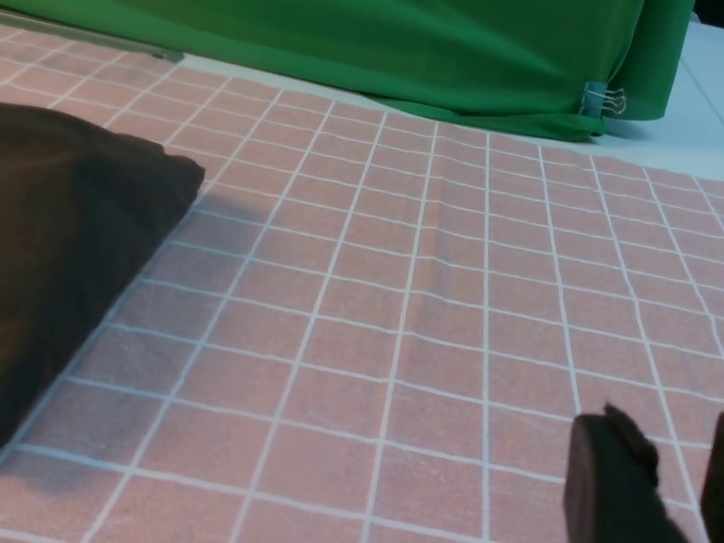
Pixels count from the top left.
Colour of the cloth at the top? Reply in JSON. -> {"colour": "green"}
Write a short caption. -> A dark object rests at the edge of a tile-patterned surface.
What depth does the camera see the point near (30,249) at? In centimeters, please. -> 31.9
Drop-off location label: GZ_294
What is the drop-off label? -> The drop-off label is GZ_294.
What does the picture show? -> A pinkish surface with a pale grid pattern, a dark object on the left, hanging fabric with a clip at the back, and dark gripper tips at the lower right.
